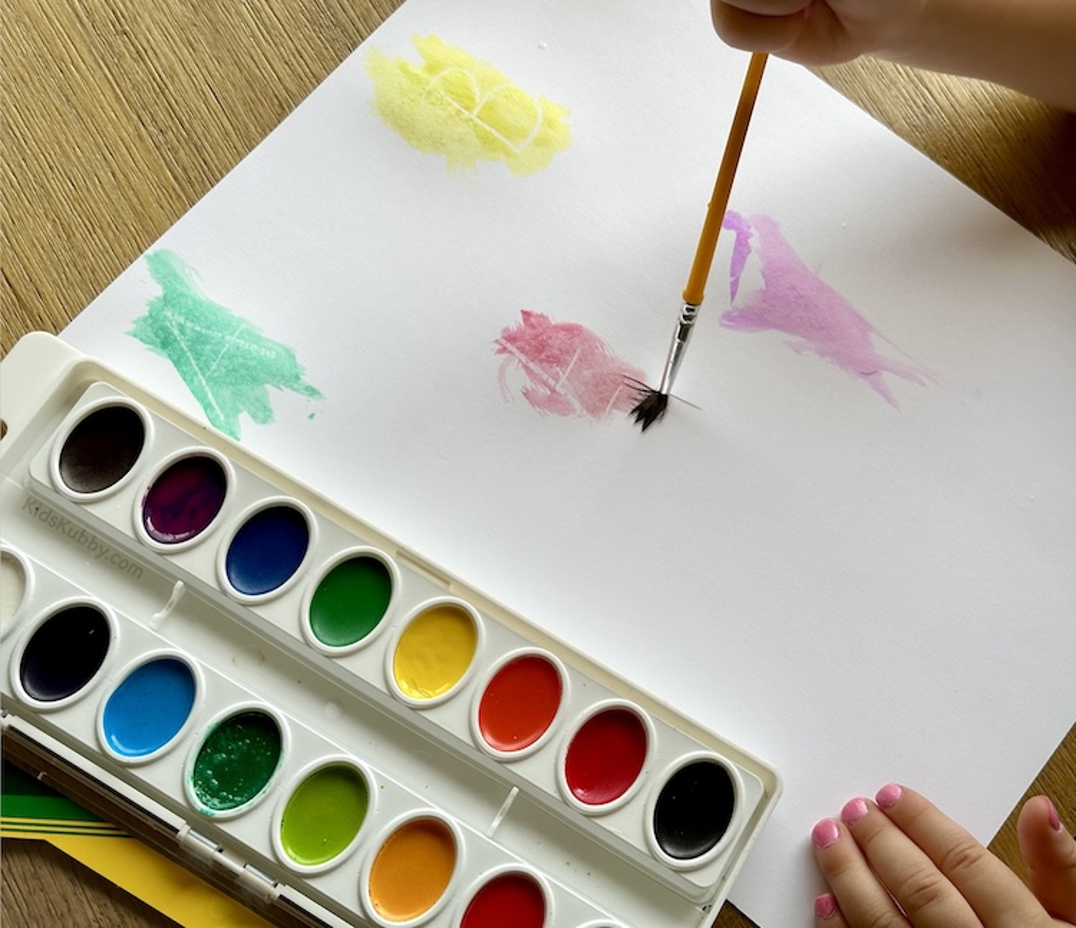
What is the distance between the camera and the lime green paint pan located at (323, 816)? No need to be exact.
39 cm
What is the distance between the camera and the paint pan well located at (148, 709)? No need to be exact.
39 cm
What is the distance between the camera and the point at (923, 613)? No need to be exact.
42 cm
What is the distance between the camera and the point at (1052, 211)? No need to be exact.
44 cm
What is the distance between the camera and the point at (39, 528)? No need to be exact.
40 cm
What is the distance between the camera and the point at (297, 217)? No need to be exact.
44 cm
